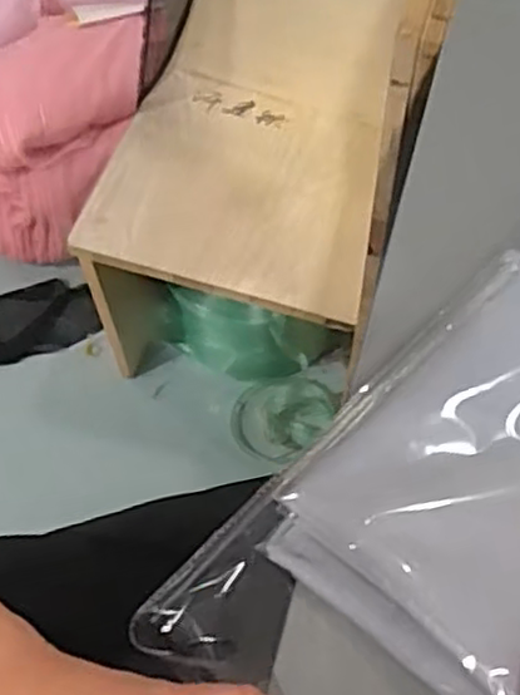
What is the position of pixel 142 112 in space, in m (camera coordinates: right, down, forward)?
(-0.144, -0.292, 1.060)

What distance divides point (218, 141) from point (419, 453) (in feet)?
2.450

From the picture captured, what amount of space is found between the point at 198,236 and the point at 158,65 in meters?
0.214

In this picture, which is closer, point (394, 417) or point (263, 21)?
point (394, 417)

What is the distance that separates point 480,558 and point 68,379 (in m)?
0.969

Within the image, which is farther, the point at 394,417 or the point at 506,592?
the point at 394,417

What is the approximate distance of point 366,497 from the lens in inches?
14.63

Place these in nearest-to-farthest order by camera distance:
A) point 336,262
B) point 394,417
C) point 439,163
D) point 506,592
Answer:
point 506,592
point 394,417
point 439,163
point 336,262

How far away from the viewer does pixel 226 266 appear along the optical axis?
96.1cm

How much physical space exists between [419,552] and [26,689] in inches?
6.77

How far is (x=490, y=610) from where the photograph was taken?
0.354 m

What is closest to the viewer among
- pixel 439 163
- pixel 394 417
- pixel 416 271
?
pixel 394 417

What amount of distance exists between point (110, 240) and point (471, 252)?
568 mm

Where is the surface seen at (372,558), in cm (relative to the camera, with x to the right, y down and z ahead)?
(5.2, 9.7, 36.7)

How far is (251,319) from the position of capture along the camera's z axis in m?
1.095

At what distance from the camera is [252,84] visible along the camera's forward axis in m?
1.099

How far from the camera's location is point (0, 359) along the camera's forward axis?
4.114 ft

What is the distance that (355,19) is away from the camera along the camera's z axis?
97.0 cm

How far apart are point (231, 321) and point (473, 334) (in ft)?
2.293

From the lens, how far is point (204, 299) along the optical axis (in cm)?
110.7

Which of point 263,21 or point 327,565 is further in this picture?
point 263,21

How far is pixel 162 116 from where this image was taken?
1.066m

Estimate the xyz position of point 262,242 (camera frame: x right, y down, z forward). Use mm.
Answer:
(5, -121, 974)
